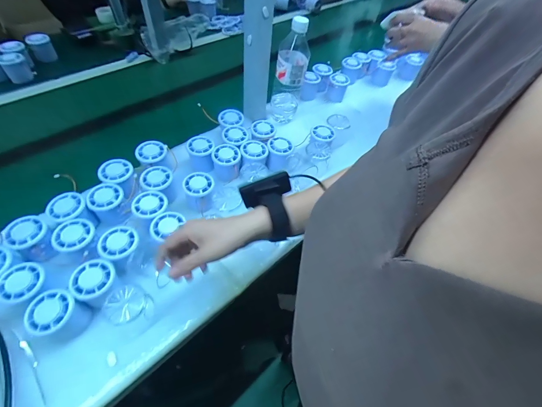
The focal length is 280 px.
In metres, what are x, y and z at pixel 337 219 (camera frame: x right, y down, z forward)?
(0.047, 0.011, 0.197)

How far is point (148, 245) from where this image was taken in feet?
1.47

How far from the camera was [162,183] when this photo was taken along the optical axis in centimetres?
49.2

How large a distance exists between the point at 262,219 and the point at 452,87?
0.22m

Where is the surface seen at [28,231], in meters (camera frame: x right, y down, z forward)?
(-0.360, 0.041, 0.412)

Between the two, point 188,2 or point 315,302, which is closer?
point 315,302

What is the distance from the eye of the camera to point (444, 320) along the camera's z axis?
112 mm

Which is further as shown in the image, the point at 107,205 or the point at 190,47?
the point at 190,47

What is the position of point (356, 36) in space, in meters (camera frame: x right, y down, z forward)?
(0.576, -1.131, 1.885)

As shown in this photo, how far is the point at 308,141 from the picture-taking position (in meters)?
0.64

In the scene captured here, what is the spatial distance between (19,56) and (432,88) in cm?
96.5

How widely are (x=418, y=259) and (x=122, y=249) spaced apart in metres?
0.40

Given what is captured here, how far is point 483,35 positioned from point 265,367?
1.11 m

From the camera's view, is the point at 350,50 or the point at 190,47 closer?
the point at 190,47

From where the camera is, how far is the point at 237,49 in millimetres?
1051

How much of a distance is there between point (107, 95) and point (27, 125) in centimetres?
22.2

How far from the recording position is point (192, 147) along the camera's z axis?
1.804 feet

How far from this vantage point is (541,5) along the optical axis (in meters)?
0.14

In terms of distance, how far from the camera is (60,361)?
0.36m

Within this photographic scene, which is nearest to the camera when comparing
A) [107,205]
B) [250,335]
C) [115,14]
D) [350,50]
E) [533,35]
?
[533,35]

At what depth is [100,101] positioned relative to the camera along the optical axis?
854 millimetres

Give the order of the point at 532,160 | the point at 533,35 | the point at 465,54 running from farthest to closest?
the point at 465,54, the point at 533,35, the point at 532,160

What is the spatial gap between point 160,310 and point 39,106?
67.9 centimetres
